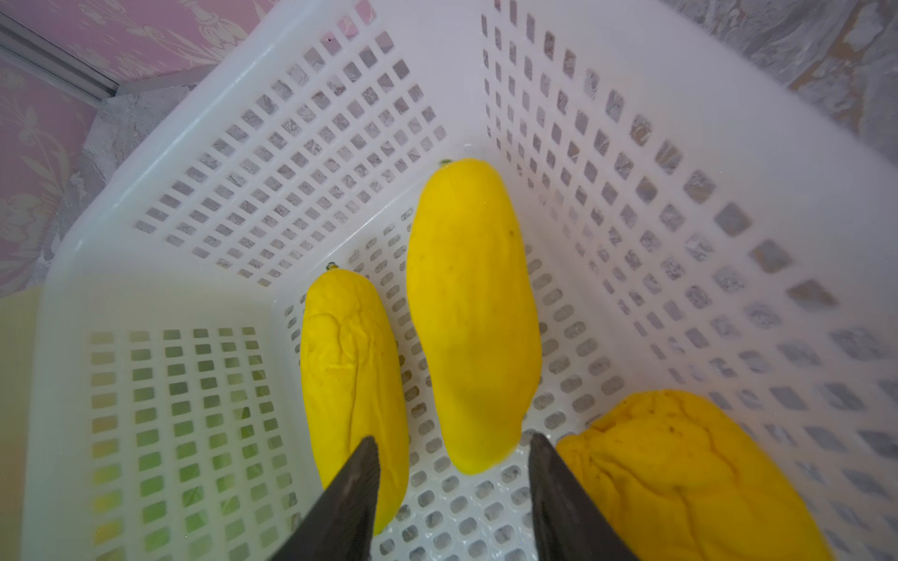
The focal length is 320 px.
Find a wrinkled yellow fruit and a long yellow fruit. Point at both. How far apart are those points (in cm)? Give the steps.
Wrinkled yellow fruit: at (472, 306), depth ~ 11.9 cm
Long yellow fruit: at (353, 402), depth ~ 14.7 cm
Gap in the image plane ~ 7.0 cm
Depth gap = 14.7 - 11.9 = 2.8 cm
Total distance = sqrt(gap in the image plane**2 + depth gap**2) = sqrt(7.0**2 + 2.8**2) = 7.5 cm
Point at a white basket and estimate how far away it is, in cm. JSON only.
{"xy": [706, 213], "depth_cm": 8.0}
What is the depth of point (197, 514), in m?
0.149
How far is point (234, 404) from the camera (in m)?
0.188
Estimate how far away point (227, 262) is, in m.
0.203
